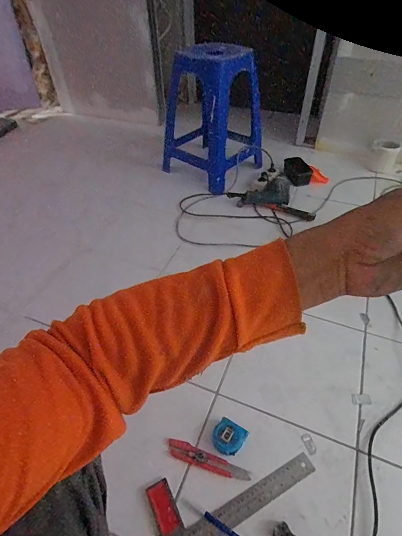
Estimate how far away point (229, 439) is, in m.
0.62
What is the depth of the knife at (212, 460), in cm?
62.0
